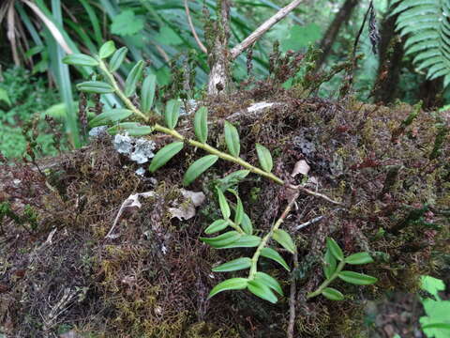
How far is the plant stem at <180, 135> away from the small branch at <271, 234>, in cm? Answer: 9.4
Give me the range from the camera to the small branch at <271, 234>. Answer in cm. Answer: 31.4
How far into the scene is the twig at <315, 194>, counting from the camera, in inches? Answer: 13.0
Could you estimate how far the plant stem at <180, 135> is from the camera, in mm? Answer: 350
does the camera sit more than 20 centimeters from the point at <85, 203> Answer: yes
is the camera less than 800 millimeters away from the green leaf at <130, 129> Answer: yes
